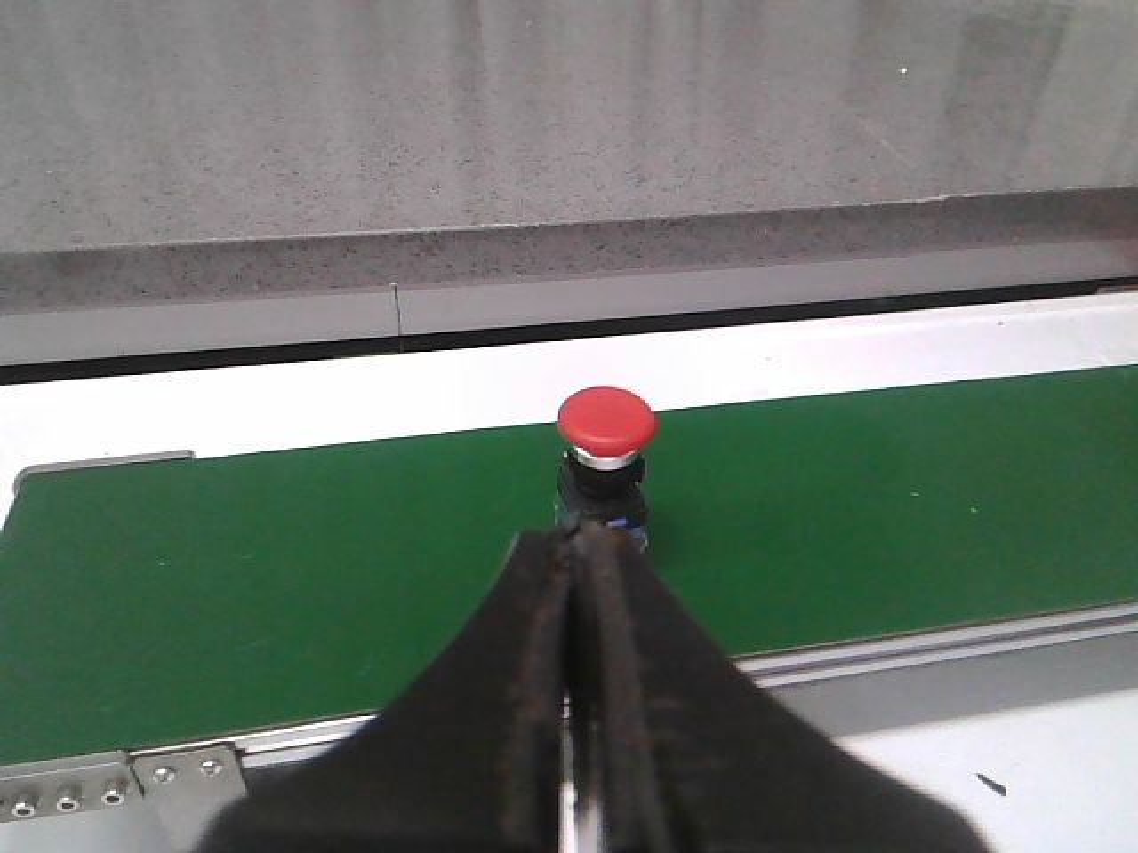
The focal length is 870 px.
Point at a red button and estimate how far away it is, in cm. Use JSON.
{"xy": [607, 422], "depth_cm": 32.2}
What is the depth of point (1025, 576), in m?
0.37
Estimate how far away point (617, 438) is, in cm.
31.7
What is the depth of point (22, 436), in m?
0.53
